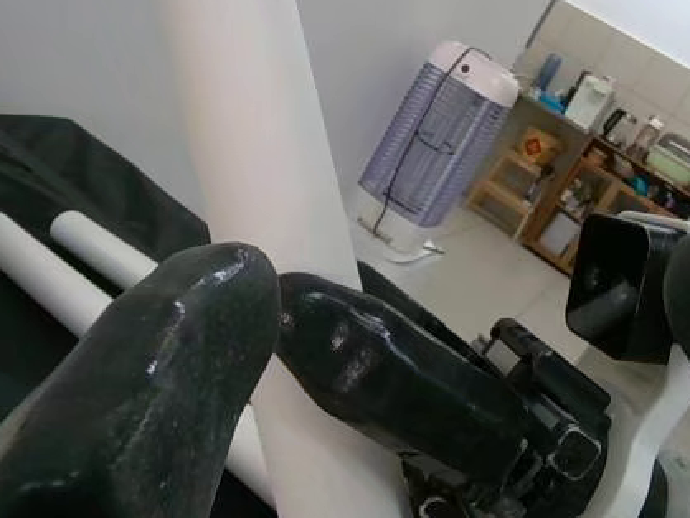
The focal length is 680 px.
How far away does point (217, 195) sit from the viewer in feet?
0.634

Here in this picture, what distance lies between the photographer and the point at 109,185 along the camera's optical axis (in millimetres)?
573

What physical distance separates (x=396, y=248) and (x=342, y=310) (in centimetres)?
88.5

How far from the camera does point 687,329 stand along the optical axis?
0.303ft

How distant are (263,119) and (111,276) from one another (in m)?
0.299

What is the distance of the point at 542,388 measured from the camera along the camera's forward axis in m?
0.179

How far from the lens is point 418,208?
1.000 m

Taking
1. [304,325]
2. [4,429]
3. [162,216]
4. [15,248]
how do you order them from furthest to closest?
[162,216] > [15,248] > [304,325] > [4,429]

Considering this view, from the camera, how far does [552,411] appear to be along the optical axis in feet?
0.577

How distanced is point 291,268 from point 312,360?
1.34 inches

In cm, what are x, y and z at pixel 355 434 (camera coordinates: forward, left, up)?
(19.1, -0.4, -4.9)

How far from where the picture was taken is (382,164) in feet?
3.379

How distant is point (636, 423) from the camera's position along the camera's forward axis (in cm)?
18.4

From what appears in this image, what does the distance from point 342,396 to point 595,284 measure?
0.277 feet

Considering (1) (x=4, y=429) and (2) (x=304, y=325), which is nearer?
(1) (x=4, y=429)

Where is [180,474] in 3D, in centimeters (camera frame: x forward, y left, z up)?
(7.2, 1.7, -2.2)

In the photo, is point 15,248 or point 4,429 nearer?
point 4,429

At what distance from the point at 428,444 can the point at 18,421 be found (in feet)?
0.387

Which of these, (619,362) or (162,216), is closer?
(619,362)

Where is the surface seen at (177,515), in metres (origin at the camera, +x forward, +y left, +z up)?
(0.072, 0.017, -0.026)

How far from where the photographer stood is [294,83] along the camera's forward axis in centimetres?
19.4

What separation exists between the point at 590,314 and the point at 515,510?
5.8 centimetres

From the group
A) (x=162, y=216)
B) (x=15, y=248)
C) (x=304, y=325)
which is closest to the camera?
(x=304, y=325)
